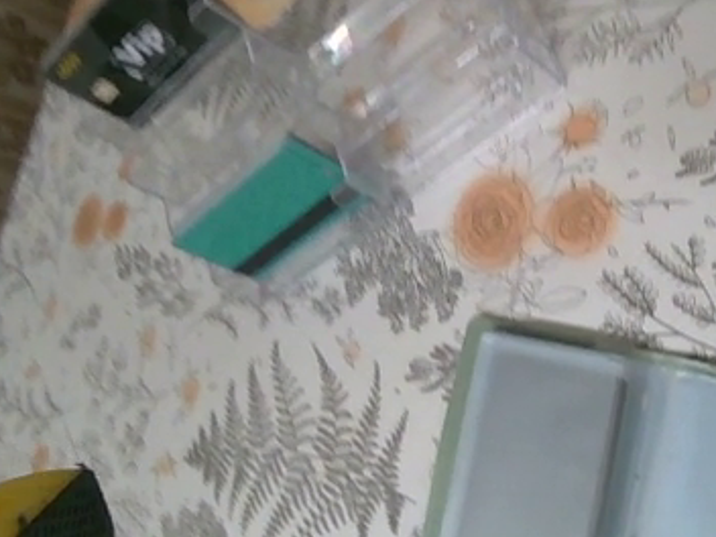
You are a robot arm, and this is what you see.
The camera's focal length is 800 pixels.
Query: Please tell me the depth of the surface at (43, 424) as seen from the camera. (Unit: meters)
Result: The surface at (43, 424) sits about 0.569 meters away.
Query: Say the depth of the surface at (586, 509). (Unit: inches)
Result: Around 10.6 inches.
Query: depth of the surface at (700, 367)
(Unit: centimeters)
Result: 25.2 centimeters or so.
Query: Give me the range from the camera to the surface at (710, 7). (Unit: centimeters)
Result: Depth: 27.4 centimeters.
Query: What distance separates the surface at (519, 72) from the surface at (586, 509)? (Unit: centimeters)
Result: roughly 17.8 centimeters
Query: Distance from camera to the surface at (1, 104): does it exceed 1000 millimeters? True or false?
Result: False
